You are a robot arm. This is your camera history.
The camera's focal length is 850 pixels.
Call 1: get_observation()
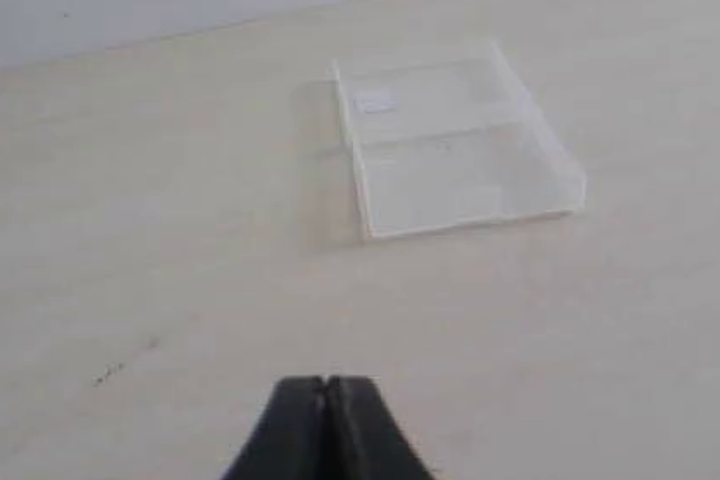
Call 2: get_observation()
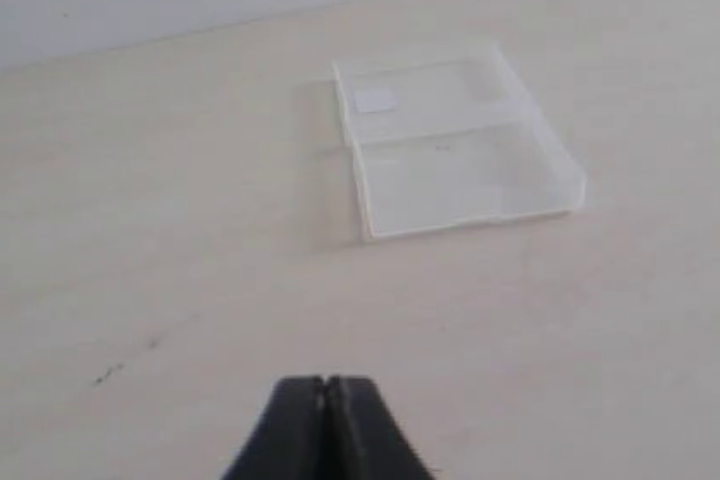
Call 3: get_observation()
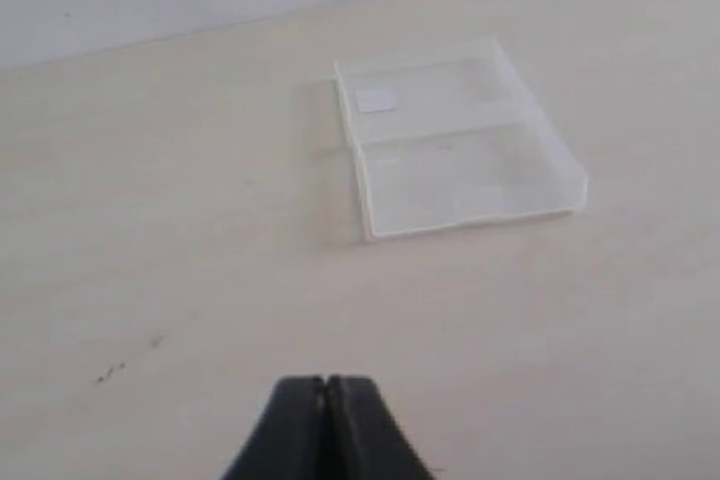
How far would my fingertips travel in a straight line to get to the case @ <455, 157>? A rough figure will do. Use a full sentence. The distance from the fingertips to the case @ <455, 157> is 375 mm.
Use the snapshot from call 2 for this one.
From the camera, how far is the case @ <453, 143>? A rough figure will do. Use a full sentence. The estimated depth of the case @ <453, 143> from the camera is 494 mm.
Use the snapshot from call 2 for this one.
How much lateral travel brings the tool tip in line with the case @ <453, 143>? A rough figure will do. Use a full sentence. The left/right gap between the gripper fingers and the case @ <453, 143> measures 75 mm to the right.
